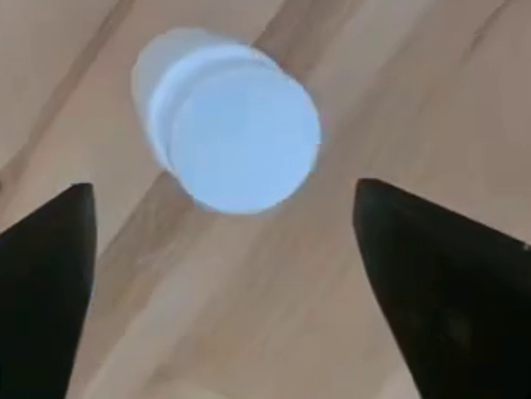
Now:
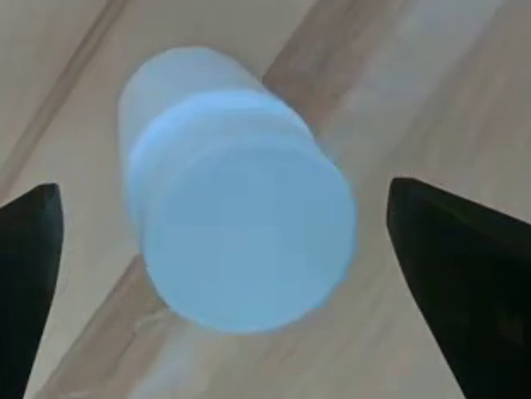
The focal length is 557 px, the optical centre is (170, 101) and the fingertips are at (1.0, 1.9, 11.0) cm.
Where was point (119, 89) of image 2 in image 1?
[131, 61]
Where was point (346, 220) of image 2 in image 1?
[311, 130]
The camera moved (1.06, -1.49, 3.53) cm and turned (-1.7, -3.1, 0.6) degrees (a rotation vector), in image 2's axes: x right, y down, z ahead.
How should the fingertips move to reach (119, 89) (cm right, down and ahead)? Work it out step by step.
Same point in image 1: (131, 61)
Lens distortion: small
With the camera's turn undone = (131, 61) rotated by (1.7, 3.1, -0.6) degrees = (161, 45)
Disparity in y = 45 - 89 = -44 px
Pixels from centre = 45 - 101 = -56 px
Depth = (focal length * move down - pixels from centre * move ahead) / disparity = (557 * (-1.49) - (-56) * 3.53) / (-44) = (-829.93 - (-197.68)) / (-44) = -632.25 / (-44) = 14.4 cm
Right of the camera = (x - centre x) * depth / focal length = (119 - 170) * 14.4 / 557 = -1.3 cm
Down from the camera = (y - centre y) * depth / focal length = (89 - 101) * 14.4 / 557 = -0.3 cm
Offset = (right, down, depth) - fingertips = (-1.3, -0.3, 14.4) - (1.0, 1.9, 11.0) = (-2.3, -2.2, 3.4) cm
Between the fingers? no
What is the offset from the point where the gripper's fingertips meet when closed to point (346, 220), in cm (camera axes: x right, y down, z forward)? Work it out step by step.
Same point in image 1: (311, 130)
Lens distortion: small
With the camera's turn undone = (311, 130) rotated by (1.7, 3.1, -0.6) degrees = (344, 112)
Disparity in y = 112 - 220 = -108 px
Pixels from centre = 112 - 101 = 11 px
Depth = (focal length * move down - pixels from centre * move ahead) / disparity = (557 * (-1.49) - 11 * 3.53) / (-108) = (-829.93 - 38.83) / (-108) = -868.76 / (-108) = 8.0 cm
Right of the camera = (x - centre x) * depth / focal length = (346 - 170) * 8.0 / 557 = 2.5 cm
Down from the camera = (y - centre y) * depth / focal length = (220 - 101) * 8.0 / 557 = 1.7 cm
Offset = (right, down, depth) - fingertips = (2.5, 1.7, 8.0) - (1.0, 1.9, 11.0) = (1.5, -0.2, -3.0) cm
Between the fingers? maybe
